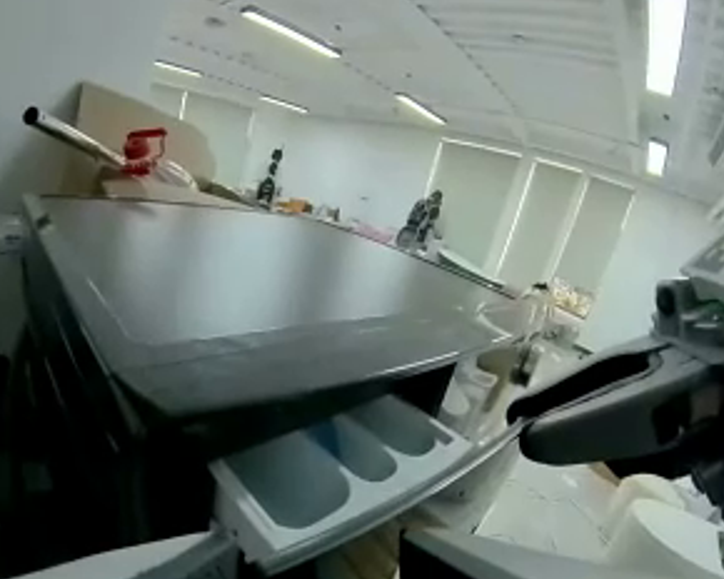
range to pixel (413, 335): 27.5 centimetres
depth excess of pixel (111, 260) over pixel (570, 442): 8.2 centimetres
closer to camera (pixel (213, 116) vs pixel (403, 353)): pixel (403, 353)
depth reading for pixel (313, 46): 367.5 centimetres
pixel (590, 185) depth (from camera): 558.0 centimetres
